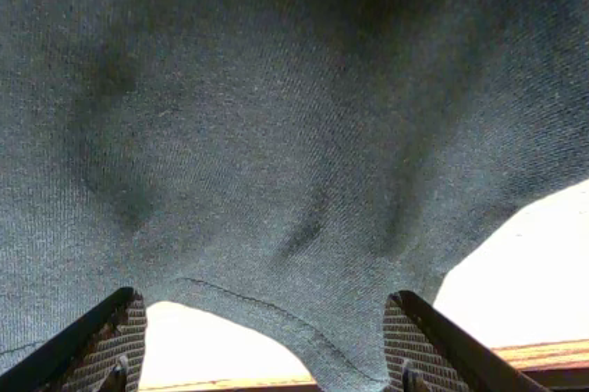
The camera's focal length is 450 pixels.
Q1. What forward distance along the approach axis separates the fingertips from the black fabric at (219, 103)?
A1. Roughly 0.019 m.

